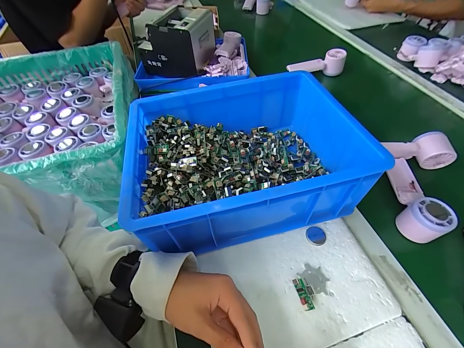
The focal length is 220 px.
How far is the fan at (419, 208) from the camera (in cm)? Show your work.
Opposite edges: (387, 171), (446, 234)
True size ~ 14.8 cm
Apparent size = sqrt((446 - 387)**2 + (234 - 171)**2) = 86 px
Depth = focal length * true size / apparent size = 220 * 14.8 / 86 = 37.9 cm
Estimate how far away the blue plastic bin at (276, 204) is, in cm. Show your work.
Opposite edges: (117, 213), (394, 161)
True size ~ 47.8 cm
Apparent size = sqrt((394 - 117)**2 + (213 - 161)**2) = 282 px
Depth = focal length * true size / apparent size = 220 * 47.8 / 282 = 37.3 cm
